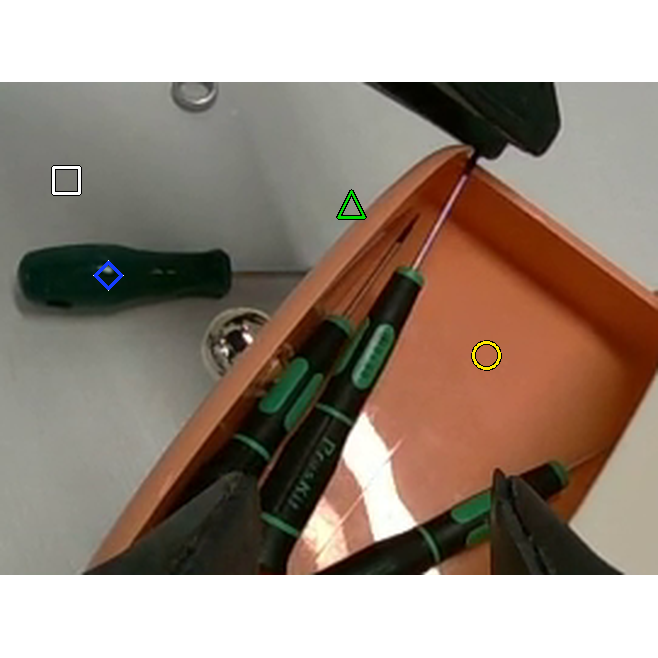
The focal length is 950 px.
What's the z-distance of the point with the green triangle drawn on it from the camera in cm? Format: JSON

{"estimate_cm": 52.2}

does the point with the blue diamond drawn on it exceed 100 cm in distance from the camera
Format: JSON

{"estimate": false}

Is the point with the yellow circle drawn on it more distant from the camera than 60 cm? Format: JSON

{"estimate": false}

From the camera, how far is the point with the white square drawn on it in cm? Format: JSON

{"estimate_cm": 50.2}

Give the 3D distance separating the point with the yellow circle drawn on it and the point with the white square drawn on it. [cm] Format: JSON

{"estimate_cm": 28.4}

